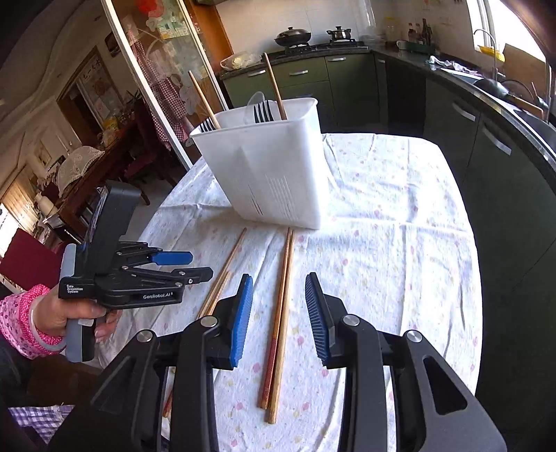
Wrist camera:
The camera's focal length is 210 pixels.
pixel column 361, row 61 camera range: 116.9 cm
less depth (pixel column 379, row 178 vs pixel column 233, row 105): Pixel column 379, row 178
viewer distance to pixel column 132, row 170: 167.6 cm
